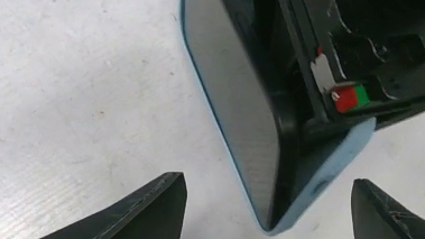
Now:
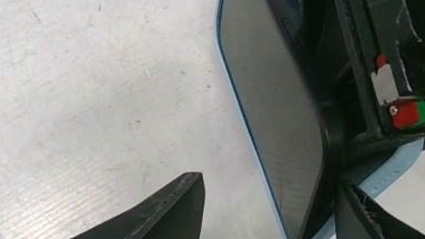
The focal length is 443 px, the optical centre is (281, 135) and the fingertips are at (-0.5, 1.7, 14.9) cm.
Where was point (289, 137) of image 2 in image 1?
[251, 124]
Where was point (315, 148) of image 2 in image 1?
[272, 136]
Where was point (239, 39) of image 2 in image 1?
[200, 30]
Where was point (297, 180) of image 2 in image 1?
[261, 165]
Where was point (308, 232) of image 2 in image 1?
[276, 215]
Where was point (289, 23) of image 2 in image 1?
[243, 17]
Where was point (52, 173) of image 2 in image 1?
[15, 169]
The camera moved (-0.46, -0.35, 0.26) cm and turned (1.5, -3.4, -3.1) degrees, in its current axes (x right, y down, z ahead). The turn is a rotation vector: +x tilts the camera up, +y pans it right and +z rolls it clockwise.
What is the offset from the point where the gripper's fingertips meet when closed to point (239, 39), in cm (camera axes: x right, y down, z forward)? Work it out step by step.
Same point in image 1: (200, 30)
Lens distortion: small
Corrected for the turn = (200, 30) rotated by (-1.5, 3.4, 3.1) degrees = (233, 40)
Disparity in x = 233 - 239 = -6 px, too small to triangulate
Depth ≈ 21.6 cm
Right of the camera = (x - centre x) · depth / focal length = (239 - 281) · 21.6 / 443 = -2.0 cm
Down from the camera = (y - centre y) · depth / focal length = (39 - 135) · 21.6 / 443 = -4.7 cm
Offset = (right, down, depth) - fingertips = (-2.0, -4.7, 21.6) - (-0.5, 1.7, 14.9) = (-1.5, -6.4, 6.7) cm
Between the fingers? no
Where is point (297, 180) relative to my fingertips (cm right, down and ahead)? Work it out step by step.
Same point in image 1: (261, 165)
Lens distortion: small
Corrected for the turn = (261, 165) rotated by (-1.5, 3.4, 3.1) degrees = (285, 176)
Disparity in x = 285 - 297 = -12 px
Pixels from centre = 285 - 281 = 4 px
Depth = (focal length · move right - pixels from centre · move ahead) / disparity = (443 · (-0.46) - 4 · 0.26) / (-12) = (-203.78 - 1.04) / (-12) = -204.82 / (-12) = 17.1 cm
Right of the camera = (x - centre x) · depth / focal length = (297 - 281) · 17.1 / 443 = 0.6 cm
Down from the camera = (y - centre y) · depth / focal length = (180 - 135) · 17.1 / 443 = 1.7 cm
Offset = (right, down, depth) - fingertips = (0.6, 1.7, 17.1) - (-0.5, 1.7, 14.9) = (1.1, 0.0, 2.2) cm
Between the fingers? maybe
